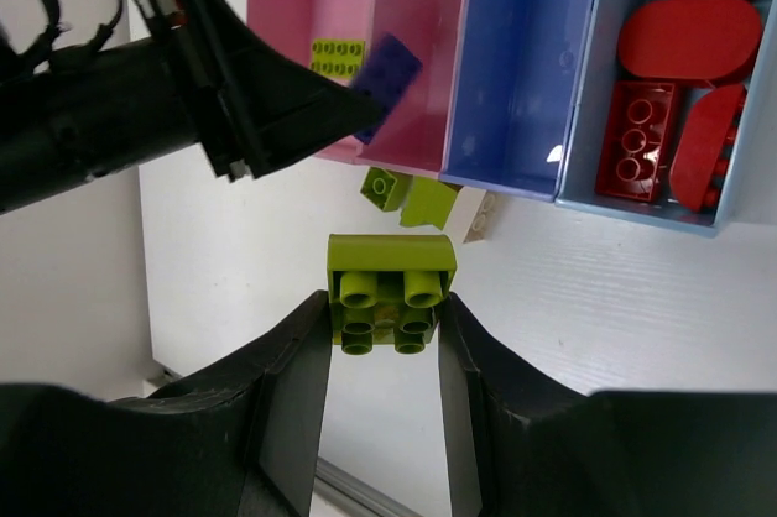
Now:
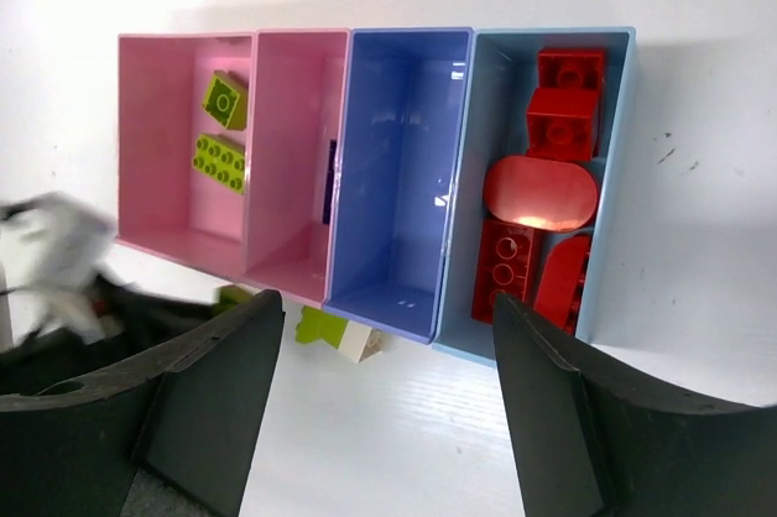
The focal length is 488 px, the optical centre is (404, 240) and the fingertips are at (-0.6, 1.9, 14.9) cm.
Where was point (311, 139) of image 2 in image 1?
[427, 28]
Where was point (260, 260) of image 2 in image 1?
[376, 141]
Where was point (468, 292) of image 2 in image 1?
[593, 160]
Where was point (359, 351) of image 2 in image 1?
[464, 233]
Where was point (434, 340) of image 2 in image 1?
[558, 197]
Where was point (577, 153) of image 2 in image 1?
out of view
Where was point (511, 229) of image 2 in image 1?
[647, 89]
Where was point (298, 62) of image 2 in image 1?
out of view
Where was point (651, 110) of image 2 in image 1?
out of view
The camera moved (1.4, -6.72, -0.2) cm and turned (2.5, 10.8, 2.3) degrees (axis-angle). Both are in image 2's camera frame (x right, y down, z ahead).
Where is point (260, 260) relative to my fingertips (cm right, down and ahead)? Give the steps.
Match in image 1: (376, 141)
Lens distortion: small
Without the rotation = (376, 141) rotated by (-2.5, -10.8, -2.3) degrees = (279, 164)
Shift in y = 164 − 260 = -96 px
Pixels from centre = 164 − 240 = -76 px
Depth = (focal length × move down − pixels from centre × move ahead) / shift = (488 × (-6.72) − (-76) × (-0.2)) / (-96) = (-3279.36 − 15.2) / (-96) = -3294.56 / (-96) = 34.3 cm
Right of the camera = (x − centre x) × depth / focal length = (260 − 404) × 34.3 / 488 = -10.1 cm
Down from the camera = (y − centre y) × depth / focal length = (260 − 240) × 34.3 / 488 = 1.4 cm
Offset = (right, down, depth) − fingertips = (-10.1, 1.4, 34.3) − (-0.6, 1.9, 14.9) = (-9.5, -0.5, 19.4) cm
Is that point where the fingertips would close? no
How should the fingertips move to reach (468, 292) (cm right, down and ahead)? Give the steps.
Match in image 1: (593, 160)
Lens distortion: small
Without the rotation = (593, 160) rotated by (-2.5, -10.8, -2.3) degrees = (490, 180)
Shift in y = 180 − 292 = -112 px
Pixels from centre = 180 − 240 = -60 px
Depth = (focal length × move down − pixels from centre × move ahead) / shift = (488 × (-6.72) − (-60) × (-0.2)) / (-112) = (-3279.36 − 12) / (-112) = -3291.36 / (-112) = 29.4 cm
Right of the camera = (x − centre x) × depth / focal length = (468 − 404) × 29.4 / 488 = 3.9 cm
Down from the camera = (y − centre y) × depth / focal length = (292 − 240) × 29.4 / 488 = 3.1 cm
Offset = (right, down, depth) − fingertips = (3.9, 3.1, 29.4) − (-0.6, 1.9, 14.9) = (4.5, 1.2, 14.5) cm
Is that point where the fingertips would close? no
